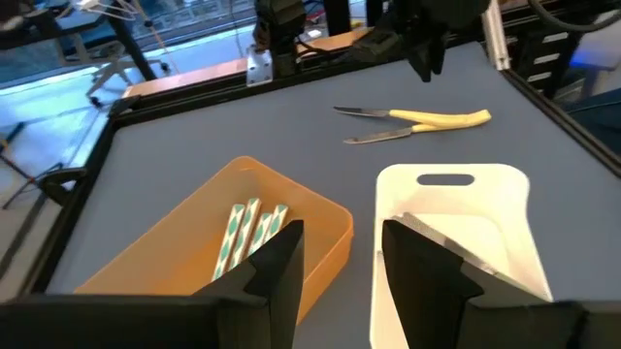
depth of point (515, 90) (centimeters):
50.2
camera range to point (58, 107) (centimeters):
273.8
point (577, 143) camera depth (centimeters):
41.0
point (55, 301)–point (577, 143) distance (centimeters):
53.7
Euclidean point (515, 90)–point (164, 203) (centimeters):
57.9
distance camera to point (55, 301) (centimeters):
3.5
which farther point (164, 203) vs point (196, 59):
point (196, 59)
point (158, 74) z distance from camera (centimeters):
257.1
